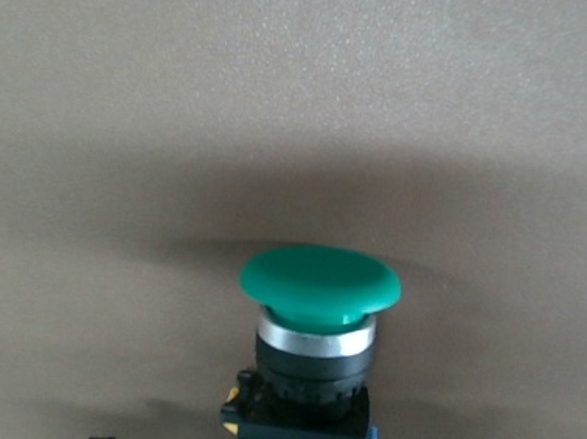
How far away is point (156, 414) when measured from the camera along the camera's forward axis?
0.586 feet

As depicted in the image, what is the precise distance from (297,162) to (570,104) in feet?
0.237

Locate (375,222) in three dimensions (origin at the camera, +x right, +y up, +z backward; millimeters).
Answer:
(22, -1, -162)

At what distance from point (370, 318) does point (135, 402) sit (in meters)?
0.079

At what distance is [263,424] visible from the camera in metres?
0.147

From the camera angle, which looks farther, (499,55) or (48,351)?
(48,351)

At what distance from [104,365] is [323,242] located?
0.074 m

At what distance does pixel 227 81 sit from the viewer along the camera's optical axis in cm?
16.0

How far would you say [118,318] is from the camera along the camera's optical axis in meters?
0.175

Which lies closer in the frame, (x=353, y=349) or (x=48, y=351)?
(x=353, y=349)

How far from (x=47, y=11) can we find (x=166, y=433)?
4.81 inches

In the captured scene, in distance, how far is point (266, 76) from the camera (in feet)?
0.521

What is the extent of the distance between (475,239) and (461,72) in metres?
0.044

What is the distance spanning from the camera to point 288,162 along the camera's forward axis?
162 millimetres

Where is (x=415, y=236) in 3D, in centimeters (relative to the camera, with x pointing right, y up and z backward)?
(3.3, -0.5, -16.1)

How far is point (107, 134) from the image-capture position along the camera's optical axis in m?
0.166

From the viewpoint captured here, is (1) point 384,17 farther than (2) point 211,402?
No

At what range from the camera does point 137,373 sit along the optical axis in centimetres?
17.7

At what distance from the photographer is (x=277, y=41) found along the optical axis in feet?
0.514

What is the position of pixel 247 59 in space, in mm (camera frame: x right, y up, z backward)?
(-12, 41, -159)

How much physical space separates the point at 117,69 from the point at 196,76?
2.1 centimetres
